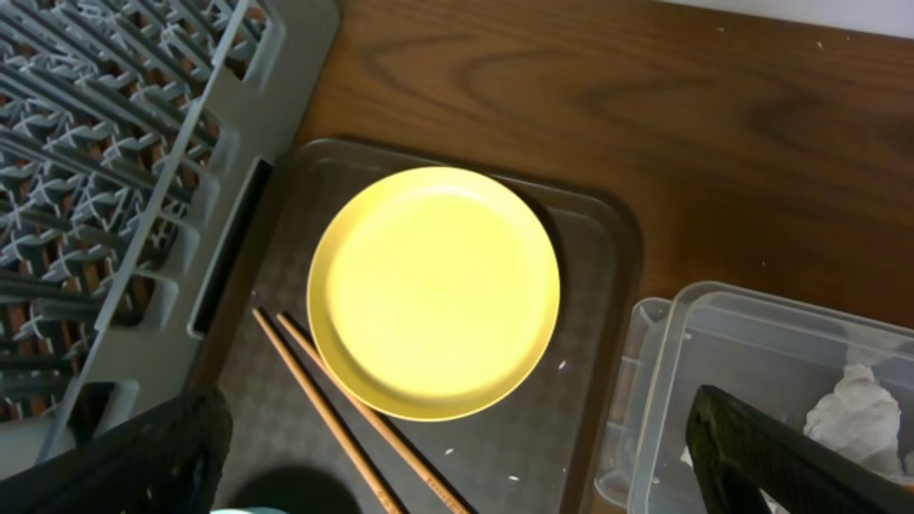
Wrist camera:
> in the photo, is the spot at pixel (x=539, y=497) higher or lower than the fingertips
The spot at pixel (x=539, y=497) is lower in the photo.
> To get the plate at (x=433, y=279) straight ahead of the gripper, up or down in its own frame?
You'd move down.
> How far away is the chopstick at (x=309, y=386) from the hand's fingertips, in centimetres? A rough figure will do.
Distance is 28 centimetres.
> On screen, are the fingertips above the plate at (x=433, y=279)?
No.
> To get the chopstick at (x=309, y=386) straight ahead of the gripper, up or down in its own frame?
Shift down.
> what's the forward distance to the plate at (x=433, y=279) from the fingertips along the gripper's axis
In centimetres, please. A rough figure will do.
24 centimetres along the approach axis.
